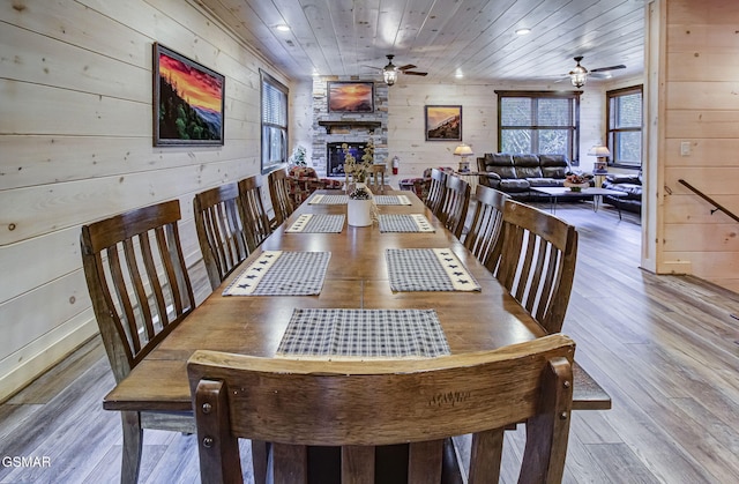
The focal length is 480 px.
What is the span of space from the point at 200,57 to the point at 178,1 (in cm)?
59

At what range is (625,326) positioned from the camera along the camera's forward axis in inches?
121

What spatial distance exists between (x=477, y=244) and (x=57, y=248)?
2.17 metres

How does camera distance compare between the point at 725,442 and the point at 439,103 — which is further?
the point at 439,103

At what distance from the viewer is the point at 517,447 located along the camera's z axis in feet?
6.22

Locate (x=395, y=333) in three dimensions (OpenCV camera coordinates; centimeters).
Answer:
(6, 21, 108)

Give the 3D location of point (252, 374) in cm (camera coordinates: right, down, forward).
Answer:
(-12, 14, 50)

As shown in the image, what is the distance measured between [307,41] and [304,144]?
363 cm

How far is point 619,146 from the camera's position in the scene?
9.95 meters

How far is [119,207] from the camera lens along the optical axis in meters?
3.10

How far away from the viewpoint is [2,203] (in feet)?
6.98

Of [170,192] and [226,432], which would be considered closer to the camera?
[226,432]

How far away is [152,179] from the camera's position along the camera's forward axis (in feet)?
11.7

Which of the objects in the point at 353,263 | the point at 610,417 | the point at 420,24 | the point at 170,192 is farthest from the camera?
the point at 420,24

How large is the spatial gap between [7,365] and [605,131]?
35.6ft

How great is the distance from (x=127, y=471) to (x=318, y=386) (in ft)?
3.74

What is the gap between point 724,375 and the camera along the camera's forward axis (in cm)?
239

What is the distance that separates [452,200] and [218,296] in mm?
1944

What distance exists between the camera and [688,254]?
4191mm

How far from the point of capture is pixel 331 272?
5.23 feet

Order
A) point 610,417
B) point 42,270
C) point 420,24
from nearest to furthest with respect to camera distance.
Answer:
point 610,417
point 42,270
point 420,24

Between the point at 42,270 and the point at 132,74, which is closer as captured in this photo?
the point at 42,270

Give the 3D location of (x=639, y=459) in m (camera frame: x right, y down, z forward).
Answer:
(0.99, 0.80, 1.77)
